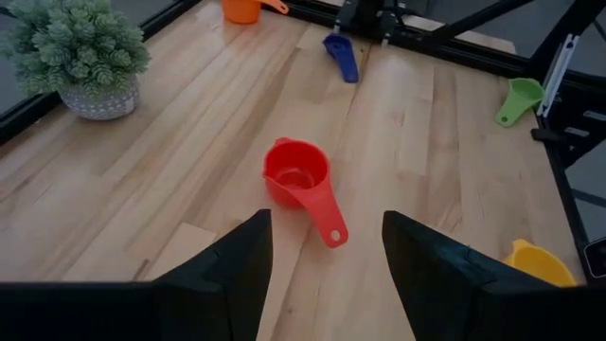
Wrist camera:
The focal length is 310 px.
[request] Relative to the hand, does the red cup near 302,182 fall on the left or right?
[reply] Left.
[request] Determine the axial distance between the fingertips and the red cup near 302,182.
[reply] 27.6 centimetres.
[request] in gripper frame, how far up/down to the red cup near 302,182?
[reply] 9.1 centimetres down.
